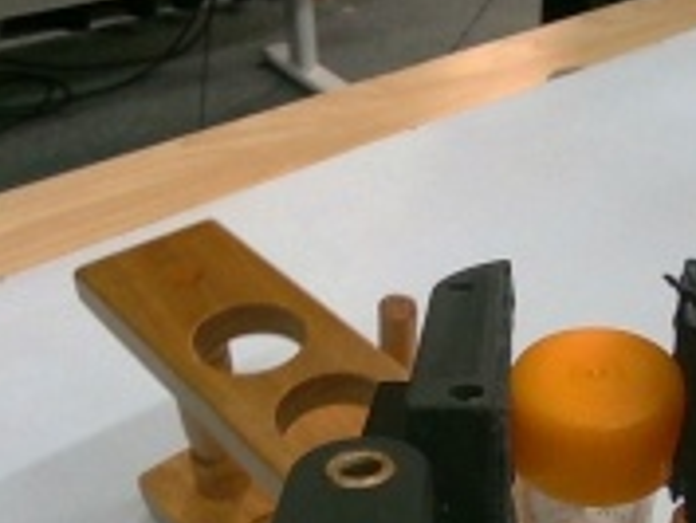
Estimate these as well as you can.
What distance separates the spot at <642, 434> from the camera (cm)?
Maybe 8.2 cm.
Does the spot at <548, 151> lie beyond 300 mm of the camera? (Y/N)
Y.
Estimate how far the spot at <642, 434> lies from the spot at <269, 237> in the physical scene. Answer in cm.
29.3 cm
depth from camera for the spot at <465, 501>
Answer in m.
Somewhere near 0.077 m.
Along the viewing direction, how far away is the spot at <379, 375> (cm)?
About 17.2 cm.
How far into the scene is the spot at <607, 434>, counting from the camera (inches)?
3.2 in or so.
